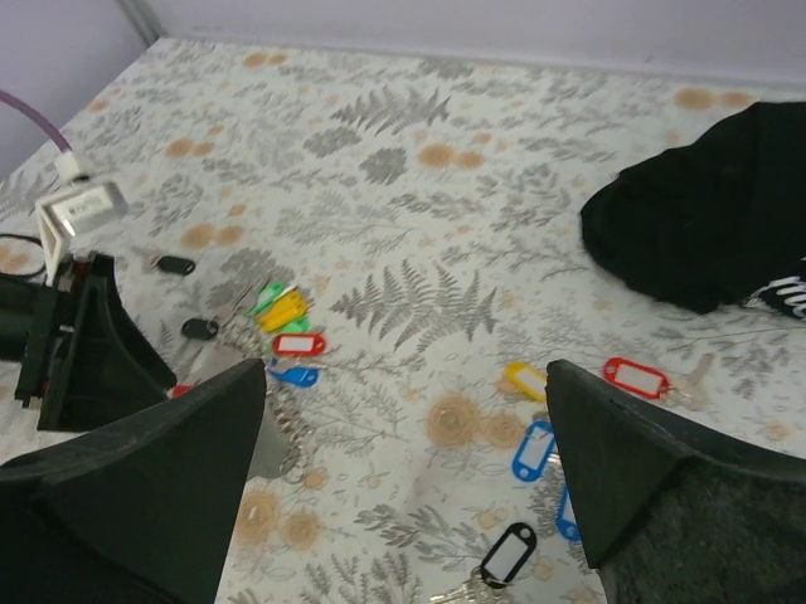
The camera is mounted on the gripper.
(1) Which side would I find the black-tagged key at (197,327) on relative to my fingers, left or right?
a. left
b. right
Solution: a. left
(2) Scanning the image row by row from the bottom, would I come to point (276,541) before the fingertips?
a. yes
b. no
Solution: a. yes
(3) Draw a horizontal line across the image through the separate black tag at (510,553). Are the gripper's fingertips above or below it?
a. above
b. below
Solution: a. above
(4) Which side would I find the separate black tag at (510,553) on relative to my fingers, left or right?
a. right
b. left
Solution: a. right
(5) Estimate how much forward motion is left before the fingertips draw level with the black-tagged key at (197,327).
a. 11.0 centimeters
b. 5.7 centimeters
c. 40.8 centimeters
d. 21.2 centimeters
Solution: d. 21.2 centimeters
